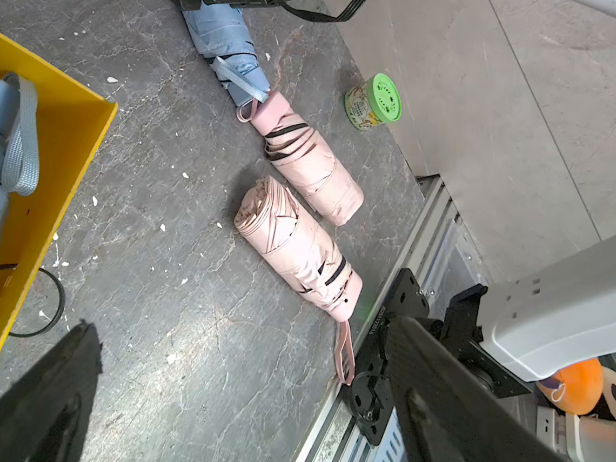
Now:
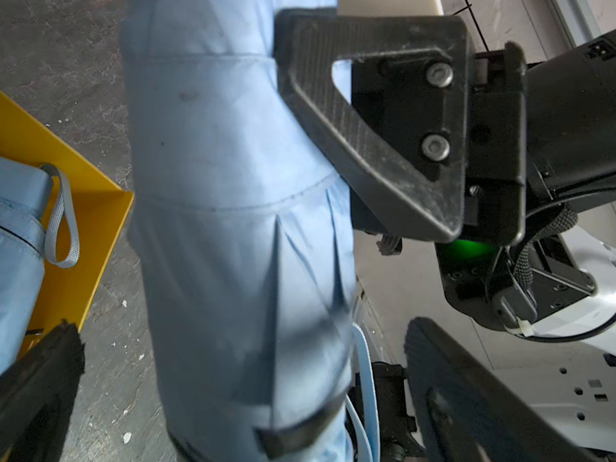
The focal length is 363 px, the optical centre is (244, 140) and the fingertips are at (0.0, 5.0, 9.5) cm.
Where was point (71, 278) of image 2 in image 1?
[48, 206]
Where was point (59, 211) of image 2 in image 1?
[19, 128]
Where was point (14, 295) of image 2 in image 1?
out of view
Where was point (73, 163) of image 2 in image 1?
[38, 71]
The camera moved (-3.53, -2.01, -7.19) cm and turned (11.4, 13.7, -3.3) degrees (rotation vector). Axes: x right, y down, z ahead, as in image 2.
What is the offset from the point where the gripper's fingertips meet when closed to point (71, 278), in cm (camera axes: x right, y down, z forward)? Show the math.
Match in image 1: (48, 206)
Lens distortion: small
Corrected for the turn = (48, 206) rotated by (-11.4, -13.7, 3.3) degrees = (-109, 288)
Disparity in x = -109 − 71 = -180 px
Pixels from centre = -109 − 244 = -353 px
Depth = (focal length × move right − pixels from centre × move ahead) ÷ disparity = (363 × (-3.53) − (-353) × (-7.19)) ÷ (-180) = (-1281.39 − 2538.07) ÷ (-180) = -3819.46 ÷ (-180) = 21.2 cm
Right of the camera ≈ -10.1 cm
Down from the camera ≈ 7.5 cm
From the fingertips = (right, down, depth) − fingertips = (-10.1, 7.5, 21.2) − (0.0, 5.0, 9.5) = (-10.1, 2.5, 11.7) cm
Would the fingertips close on that exact spot? no
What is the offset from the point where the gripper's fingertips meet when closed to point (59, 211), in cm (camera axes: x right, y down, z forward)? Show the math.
Match in image 1: (19, 128)
Lens distortion: small
Corrected for the turn = (19, 128) rotated by (-11.4, -13.7, 3.3) degrees = (-130, 187)
Disparity in x = -130 − 59 = -189 px
Pixels from centre = -130 − 244 = -374 px
Depth = (focal length × move right − pixels from centre × move ahead) ÷ disparity = (363 × (-3.53) − (-374) × (-7.19)) ÷ (-189) = (-1281.39 − 2689.06) ÷ (-189) = -3970.45 ÷ (-189) = 21.0 cm
Right of the camera ≈ -10.7 cm
Down from the camera ≈ 3.9 cm
From the fingertips = (right, down, depth) − fingertips = (-10.7, 3.9, 21.0) − (0.0, 5.0, 9.5) = (-10.7, -1.1, 11.5) cm
Would the fingertips close on that exact spot? no
